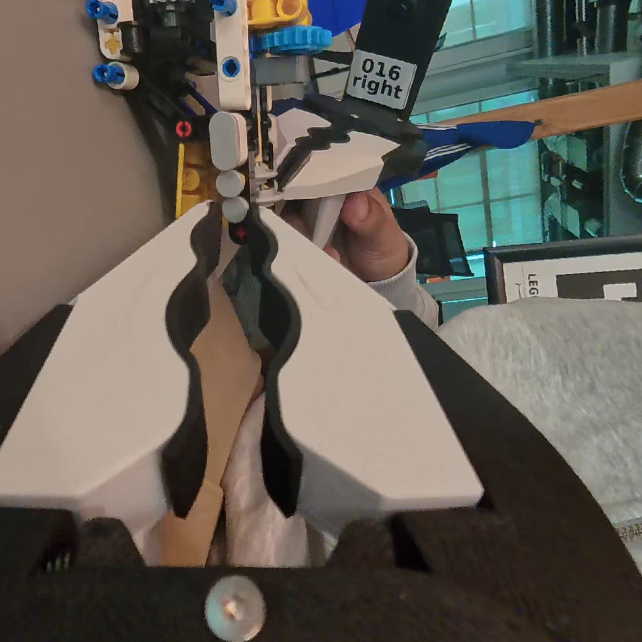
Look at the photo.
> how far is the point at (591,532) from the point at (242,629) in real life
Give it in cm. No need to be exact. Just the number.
4
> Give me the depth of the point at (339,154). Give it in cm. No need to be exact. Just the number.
22
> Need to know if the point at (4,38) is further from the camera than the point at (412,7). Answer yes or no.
no
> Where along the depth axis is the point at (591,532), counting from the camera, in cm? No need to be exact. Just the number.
7
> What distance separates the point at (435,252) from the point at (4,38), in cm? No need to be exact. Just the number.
252
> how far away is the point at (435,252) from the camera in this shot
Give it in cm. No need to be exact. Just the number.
252
